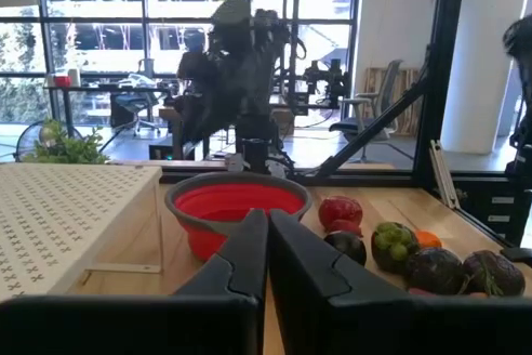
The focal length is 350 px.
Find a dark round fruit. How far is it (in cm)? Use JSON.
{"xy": [341, 239], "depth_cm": 43.8}
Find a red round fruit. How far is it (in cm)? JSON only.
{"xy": [338, 208], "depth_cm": 53.8}
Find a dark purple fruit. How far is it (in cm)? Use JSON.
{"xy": [435, 275], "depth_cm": 37.3}
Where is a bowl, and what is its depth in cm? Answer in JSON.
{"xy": [211, 199], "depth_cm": 55.5}
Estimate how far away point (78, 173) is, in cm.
38.6
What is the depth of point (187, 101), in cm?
55.2
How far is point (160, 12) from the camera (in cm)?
416.9
